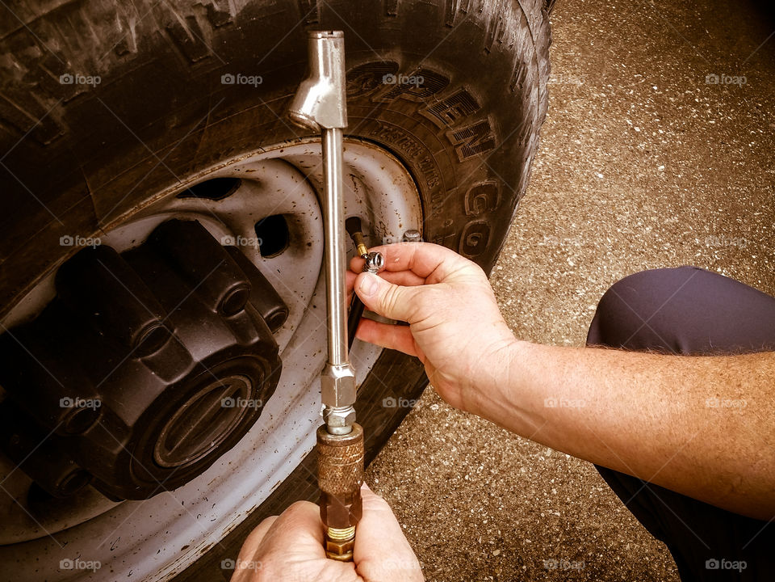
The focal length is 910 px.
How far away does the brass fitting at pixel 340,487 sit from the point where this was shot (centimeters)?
45.8
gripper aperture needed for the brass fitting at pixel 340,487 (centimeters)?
2.1
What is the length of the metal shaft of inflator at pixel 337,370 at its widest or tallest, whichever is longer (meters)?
0.267
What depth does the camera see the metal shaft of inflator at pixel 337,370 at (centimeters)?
46.8
